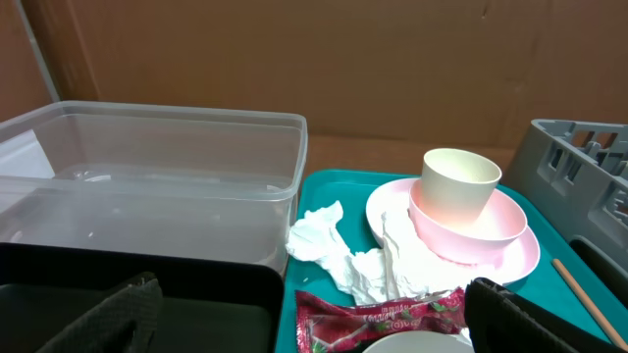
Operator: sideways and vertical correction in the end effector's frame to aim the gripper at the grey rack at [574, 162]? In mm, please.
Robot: 301 to the right, 73 down
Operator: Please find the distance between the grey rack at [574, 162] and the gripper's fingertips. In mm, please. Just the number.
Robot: 408
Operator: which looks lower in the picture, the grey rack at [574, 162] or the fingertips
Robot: the fingertips
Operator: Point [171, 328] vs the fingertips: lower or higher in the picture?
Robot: lower
